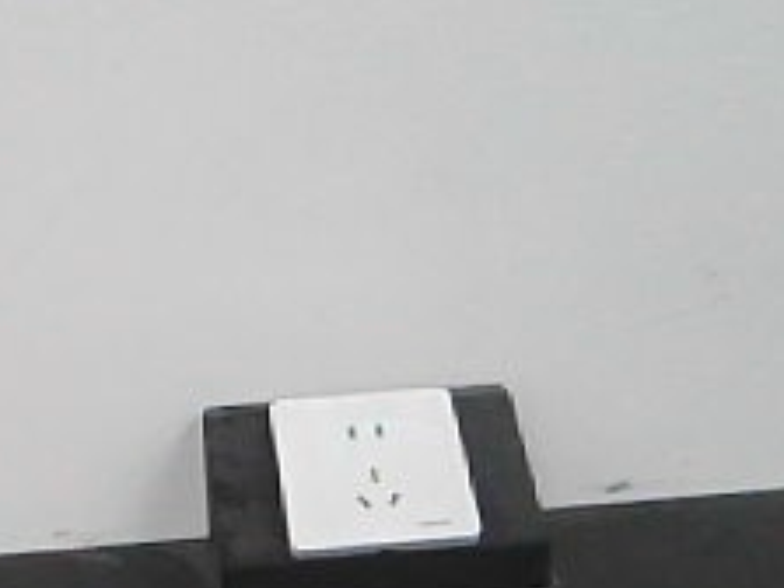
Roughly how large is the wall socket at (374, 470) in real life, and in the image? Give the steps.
Actual size ≈ 8.5 cm
Edges: (282, 480), (467, 462)
Size in pixels = √((467 − 282)² + (480 − 462)²) = 186 px
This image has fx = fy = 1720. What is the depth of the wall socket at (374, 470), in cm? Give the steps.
Depth = focal length × actual size ÷ size in pixels = 1720 × 8.5 ÷ 186 = 78.6 cm
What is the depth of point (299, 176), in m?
0.782
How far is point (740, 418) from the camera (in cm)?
84.0
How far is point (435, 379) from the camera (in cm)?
82.5
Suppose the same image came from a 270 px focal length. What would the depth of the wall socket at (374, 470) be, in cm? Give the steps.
Depth = focal length × actual size ÷ size in pixels = 270 × 8.5 ÷ 186 = 12.3 cm
